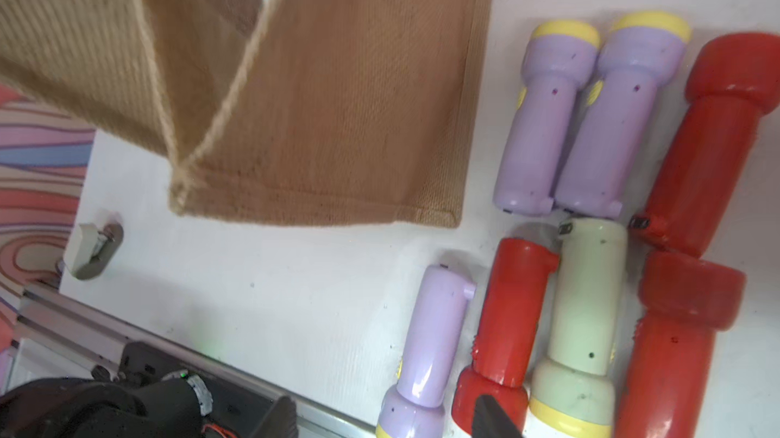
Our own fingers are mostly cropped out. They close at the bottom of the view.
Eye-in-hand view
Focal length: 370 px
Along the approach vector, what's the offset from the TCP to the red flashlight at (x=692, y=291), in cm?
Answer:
10.1 cm.
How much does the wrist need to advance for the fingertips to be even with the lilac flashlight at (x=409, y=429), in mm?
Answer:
95 mm in the pointing direction.
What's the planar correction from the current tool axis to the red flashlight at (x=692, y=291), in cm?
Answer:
You'd move 16.9 cm right and 4.1 cm down.
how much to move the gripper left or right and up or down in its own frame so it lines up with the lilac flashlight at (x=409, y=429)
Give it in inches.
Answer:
It's 0.6 in right and 5.7 in down.
